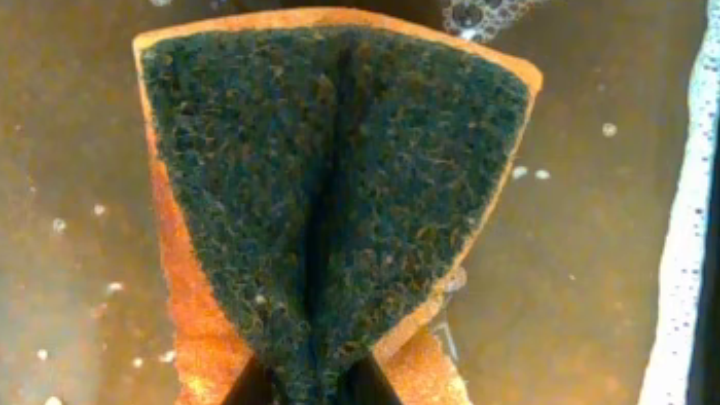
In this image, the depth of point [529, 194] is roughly 0.140 m.
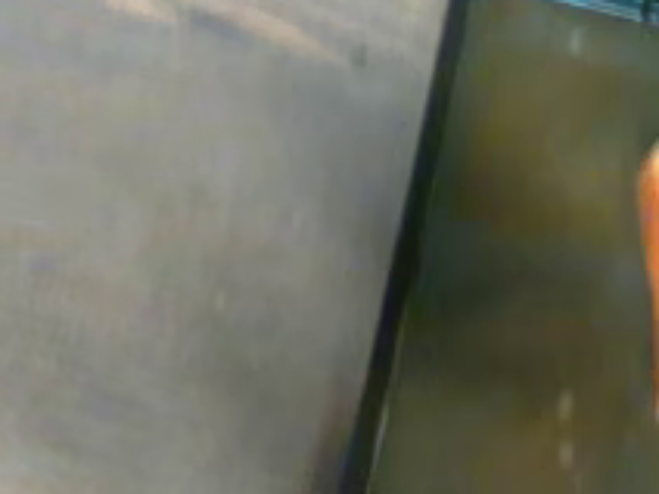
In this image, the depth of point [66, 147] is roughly 0.348 m.
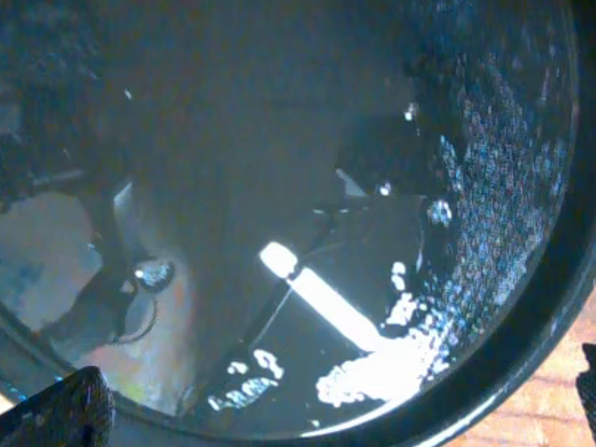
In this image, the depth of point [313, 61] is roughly 0.192 m.
